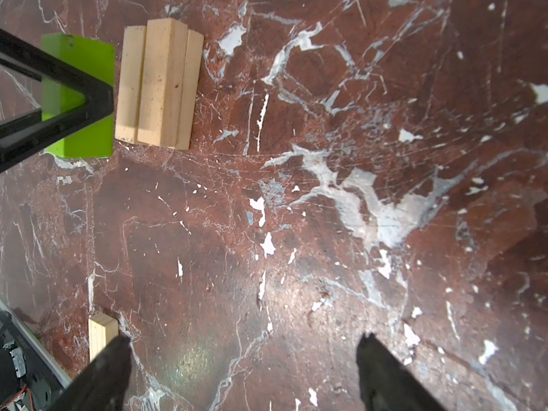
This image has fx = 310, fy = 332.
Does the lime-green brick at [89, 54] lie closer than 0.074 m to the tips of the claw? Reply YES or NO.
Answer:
NO.
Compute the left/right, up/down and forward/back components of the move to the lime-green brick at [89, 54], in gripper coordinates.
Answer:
0.083 m to the left, then 0.066 m up, then 0.124 m forward.
